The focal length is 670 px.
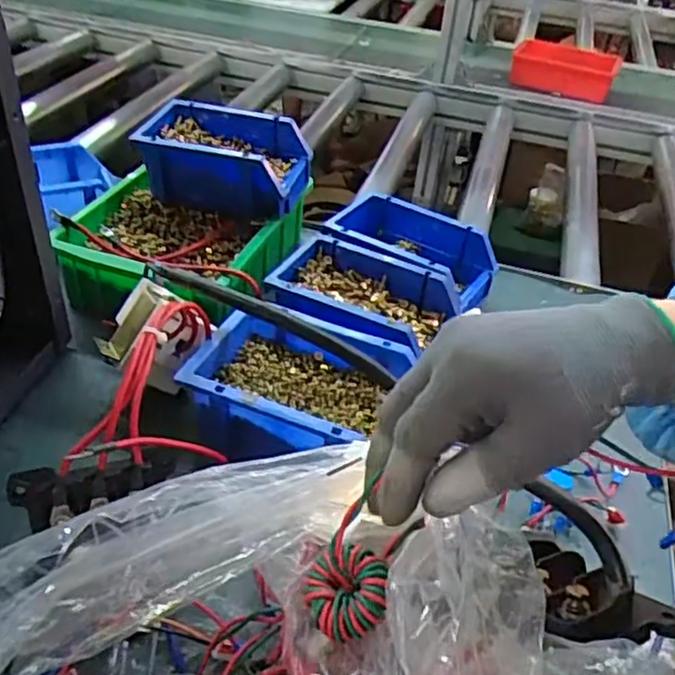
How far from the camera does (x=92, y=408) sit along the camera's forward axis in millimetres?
559

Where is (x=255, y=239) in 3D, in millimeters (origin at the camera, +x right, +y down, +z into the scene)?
(-78, -94, 641)

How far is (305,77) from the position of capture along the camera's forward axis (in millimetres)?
1290

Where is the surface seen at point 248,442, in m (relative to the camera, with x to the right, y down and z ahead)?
(-0.074, 0.088, 0.564)

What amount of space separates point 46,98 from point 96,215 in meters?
0.543

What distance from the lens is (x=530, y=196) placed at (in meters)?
2.155

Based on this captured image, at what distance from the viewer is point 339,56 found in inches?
50.81

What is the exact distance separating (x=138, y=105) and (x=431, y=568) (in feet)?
3.191

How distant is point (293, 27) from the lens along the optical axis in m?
1.377

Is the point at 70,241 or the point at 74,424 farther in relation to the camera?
the point at 70,241

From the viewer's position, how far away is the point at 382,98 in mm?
1290

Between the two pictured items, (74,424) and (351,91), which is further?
(351,91)

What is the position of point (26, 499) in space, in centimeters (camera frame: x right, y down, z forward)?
(-18.8, 9.8, 40.7)

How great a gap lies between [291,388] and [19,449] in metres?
0.216

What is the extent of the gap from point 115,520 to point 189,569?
0.050 meters

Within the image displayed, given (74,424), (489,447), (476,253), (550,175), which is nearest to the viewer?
(489,447)

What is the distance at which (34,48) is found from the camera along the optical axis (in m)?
1.330

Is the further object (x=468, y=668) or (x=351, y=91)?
(x=351, y=91)

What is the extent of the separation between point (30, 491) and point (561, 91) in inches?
47.43

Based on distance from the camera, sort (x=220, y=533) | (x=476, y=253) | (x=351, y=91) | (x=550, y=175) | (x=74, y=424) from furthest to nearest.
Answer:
(x=550, y=175)
(x=351, y=91)
(x=476, y=253)
(x=74, y=424)
(x=220, y=533)

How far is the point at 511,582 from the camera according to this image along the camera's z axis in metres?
0.323

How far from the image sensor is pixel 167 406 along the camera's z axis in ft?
1.806

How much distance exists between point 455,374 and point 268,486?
13.0 cm
